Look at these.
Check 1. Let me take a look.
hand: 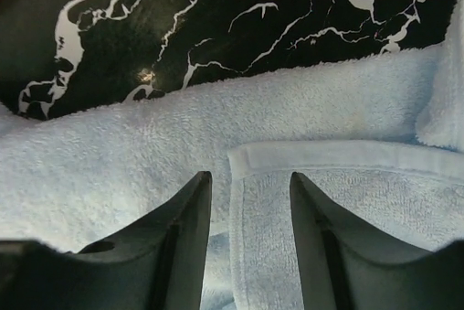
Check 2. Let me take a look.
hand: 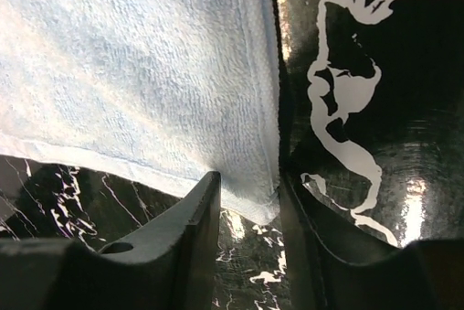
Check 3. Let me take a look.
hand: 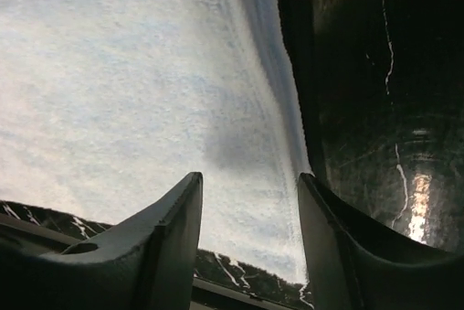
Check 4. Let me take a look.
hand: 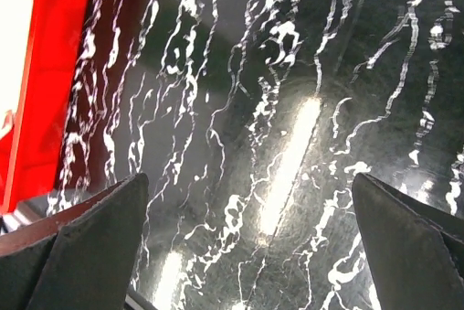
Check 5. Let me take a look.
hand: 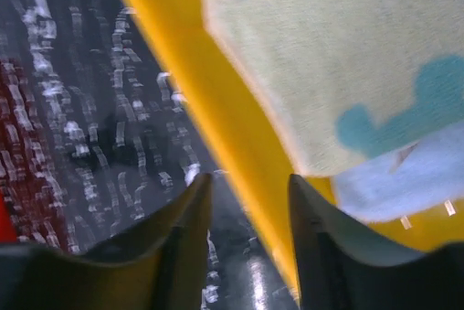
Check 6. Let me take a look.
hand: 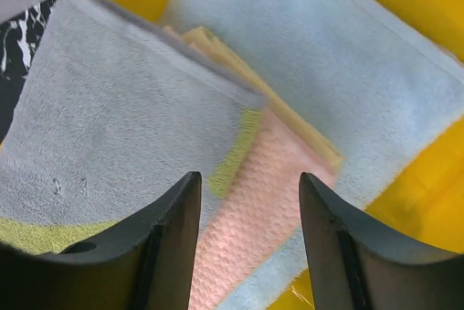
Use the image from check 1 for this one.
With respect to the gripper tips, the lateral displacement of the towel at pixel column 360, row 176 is 0.054m right.
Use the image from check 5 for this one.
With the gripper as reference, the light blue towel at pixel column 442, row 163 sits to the right.
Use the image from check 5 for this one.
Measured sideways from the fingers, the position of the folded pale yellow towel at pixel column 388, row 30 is 0.058m right.
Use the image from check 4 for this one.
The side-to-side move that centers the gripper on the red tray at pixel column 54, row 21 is 0.256m left.
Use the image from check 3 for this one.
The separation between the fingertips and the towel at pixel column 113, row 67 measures 0.083m.
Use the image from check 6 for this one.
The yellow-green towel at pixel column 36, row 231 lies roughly 0.146m from the fingertips.
